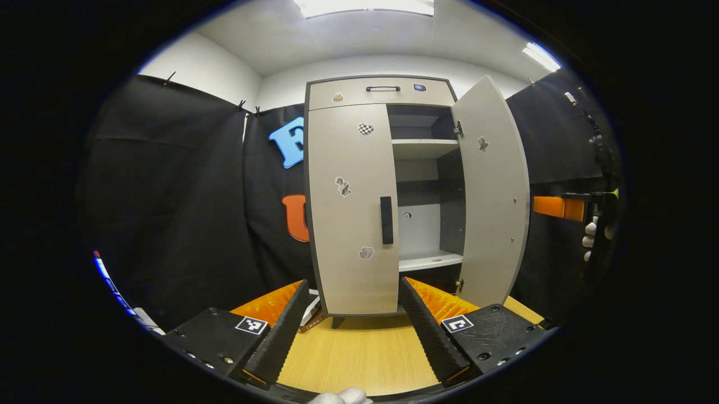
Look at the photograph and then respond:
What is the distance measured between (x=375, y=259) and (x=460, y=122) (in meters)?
0.54

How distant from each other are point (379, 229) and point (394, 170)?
190 mm

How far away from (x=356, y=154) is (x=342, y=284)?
445 millimetres

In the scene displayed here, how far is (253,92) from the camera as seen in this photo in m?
1.08

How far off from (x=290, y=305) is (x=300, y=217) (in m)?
0.89

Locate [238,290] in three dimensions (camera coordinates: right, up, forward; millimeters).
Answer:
(-653, -536, 722)

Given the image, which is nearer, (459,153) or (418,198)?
(459,153)

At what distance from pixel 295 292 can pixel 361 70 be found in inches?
68.69

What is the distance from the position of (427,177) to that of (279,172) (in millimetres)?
795

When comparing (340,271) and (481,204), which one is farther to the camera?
(340,271)

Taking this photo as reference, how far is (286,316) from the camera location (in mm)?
83

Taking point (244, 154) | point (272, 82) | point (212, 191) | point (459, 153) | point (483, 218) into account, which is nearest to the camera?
point (483, 218)

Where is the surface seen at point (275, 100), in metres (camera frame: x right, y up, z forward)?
(-0.617, 0.898, 1.036)

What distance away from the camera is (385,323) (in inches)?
22.73

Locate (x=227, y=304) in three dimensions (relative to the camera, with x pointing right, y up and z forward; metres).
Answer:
(-0.690, -0.598, 0.622)

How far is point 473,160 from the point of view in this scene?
411 mm

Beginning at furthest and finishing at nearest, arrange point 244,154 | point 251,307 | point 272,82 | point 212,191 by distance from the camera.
point 272,82 > point 244,154 > point 212,191 > point 251,307

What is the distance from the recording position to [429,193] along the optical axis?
758 mm

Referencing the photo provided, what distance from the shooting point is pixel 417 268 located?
53.2cm

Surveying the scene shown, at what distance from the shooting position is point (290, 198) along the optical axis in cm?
94.2

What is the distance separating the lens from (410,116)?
0.58 m

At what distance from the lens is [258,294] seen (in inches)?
33.14

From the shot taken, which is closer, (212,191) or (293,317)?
(293,317)
